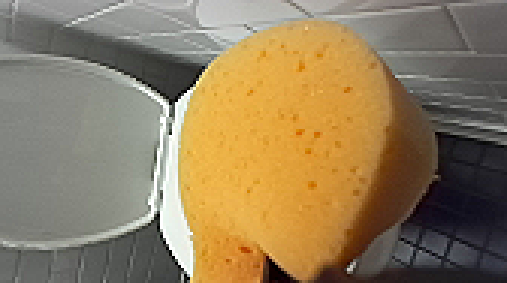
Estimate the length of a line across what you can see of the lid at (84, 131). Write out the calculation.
True span ≈ 35.2 cm
Edge pixels: (84, 64), (84, 242)
Span in the image = 242 − 64 = 178 px
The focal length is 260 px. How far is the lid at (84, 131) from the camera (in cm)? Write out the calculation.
Distance from the camera = focal length × true span / span in the image = 260 × 35.2 / 178 = 51.4 cm
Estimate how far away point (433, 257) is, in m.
0.568
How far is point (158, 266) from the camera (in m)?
1.030
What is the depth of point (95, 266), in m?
0.862
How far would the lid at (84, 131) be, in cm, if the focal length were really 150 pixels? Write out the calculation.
Distance from the camera = focal length × true span / span in the image = 150 × 35.2 / 178 = 29.7 cm
